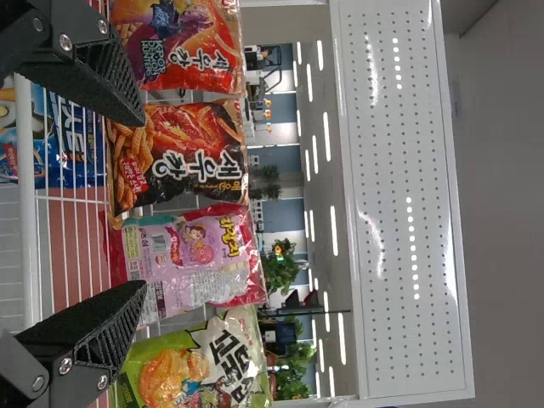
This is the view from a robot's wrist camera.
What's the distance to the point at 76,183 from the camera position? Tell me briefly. 47.6 cm from the camera.
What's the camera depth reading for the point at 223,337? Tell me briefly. About 51.3 cm.
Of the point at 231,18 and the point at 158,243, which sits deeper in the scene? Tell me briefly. That's the point at 231,18.
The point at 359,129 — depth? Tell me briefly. Its depth is about 55.1 cm.
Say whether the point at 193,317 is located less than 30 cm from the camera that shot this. no
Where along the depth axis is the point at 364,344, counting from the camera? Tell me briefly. It's roughly 53.3 cm from the lens.
